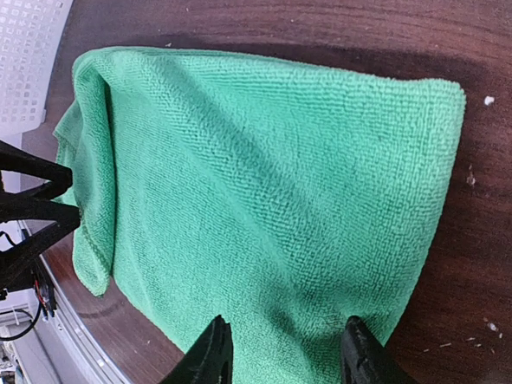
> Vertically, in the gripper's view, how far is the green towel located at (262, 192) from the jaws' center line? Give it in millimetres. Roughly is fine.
up 44
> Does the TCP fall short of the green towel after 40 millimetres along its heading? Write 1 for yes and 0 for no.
0
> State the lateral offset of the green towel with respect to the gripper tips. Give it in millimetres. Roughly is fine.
left 8
